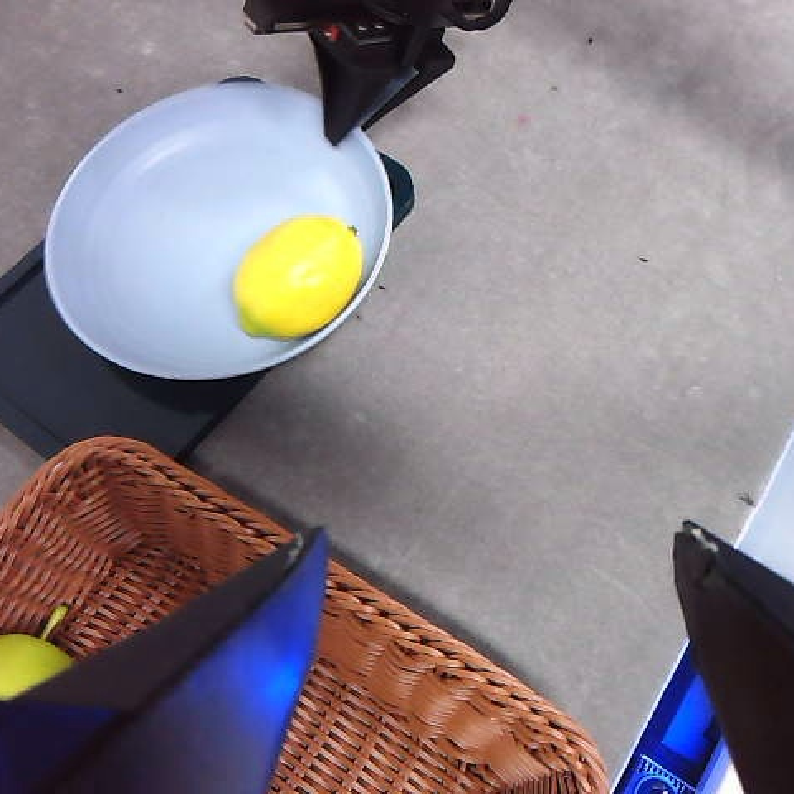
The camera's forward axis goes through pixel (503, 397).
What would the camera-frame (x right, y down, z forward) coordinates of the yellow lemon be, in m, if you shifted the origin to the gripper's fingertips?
-0.111, -0.093, 0.273

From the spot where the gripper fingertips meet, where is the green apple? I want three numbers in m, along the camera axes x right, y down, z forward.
-0.205, 0.082, 0.176

